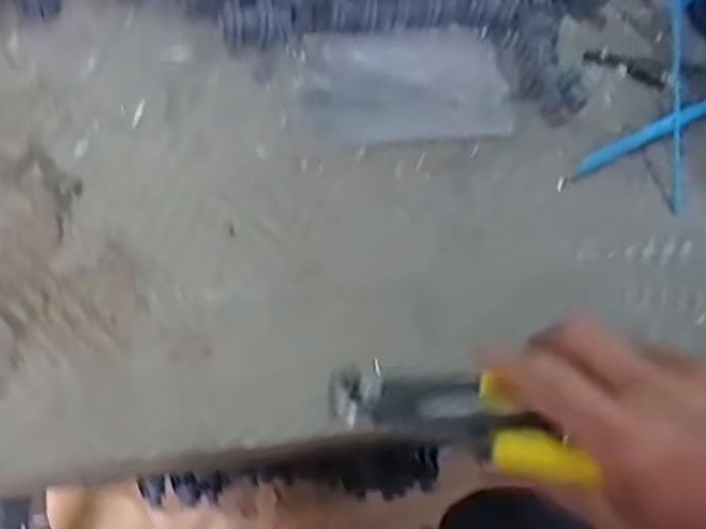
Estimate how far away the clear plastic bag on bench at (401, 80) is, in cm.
43.5
